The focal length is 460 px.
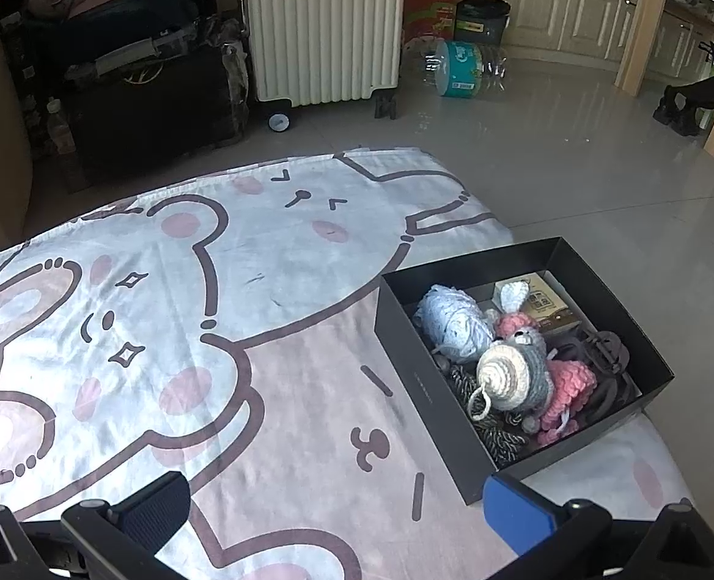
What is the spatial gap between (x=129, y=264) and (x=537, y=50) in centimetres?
188.2

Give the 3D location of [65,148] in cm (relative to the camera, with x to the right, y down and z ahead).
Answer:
(-59.5, -32.6, 78.5)

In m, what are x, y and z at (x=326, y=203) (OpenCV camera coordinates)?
(-0.035, -0.103, 0.536)

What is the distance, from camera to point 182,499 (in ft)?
0.367

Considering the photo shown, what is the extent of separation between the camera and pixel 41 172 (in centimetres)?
90.8

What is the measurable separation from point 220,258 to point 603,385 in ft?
1.264

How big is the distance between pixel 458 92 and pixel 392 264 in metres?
0.959

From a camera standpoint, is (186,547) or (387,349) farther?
(387,349)

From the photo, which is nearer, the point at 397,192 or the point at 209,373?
the point at 209,373

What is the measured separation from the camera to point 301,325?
0.404 m

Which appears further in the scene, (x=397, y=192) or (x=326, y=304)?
(x=397, y=192)

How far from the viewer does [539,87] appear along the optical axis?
1.425 metres

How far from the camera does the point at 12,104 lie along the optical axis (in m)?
0.718

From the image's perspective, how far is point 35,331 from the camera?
15.42 inches

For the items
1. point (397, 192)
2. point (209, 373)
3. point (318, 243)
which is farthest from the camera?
point (397, 192)

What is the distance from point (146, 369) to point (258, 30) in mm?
811

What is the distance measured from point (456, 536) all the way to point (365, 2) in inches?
39.95

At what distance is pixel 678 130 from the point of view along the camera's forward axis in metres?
1.402

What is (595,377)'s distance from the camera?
1.032ft

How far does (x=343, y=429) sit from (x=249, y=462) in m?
0.076

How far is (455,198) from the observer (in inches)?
22.08

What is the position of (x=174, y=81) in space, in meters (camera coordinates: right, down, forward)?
(-0.358, -0.441, 0.811)

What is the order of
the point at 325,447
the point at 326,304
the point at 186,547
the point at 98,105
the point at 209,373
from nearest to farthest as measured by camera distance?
the point at 186,547 < the point at 325,447 < the point at 209,373 < the point at 326,304 < the point at 98,105
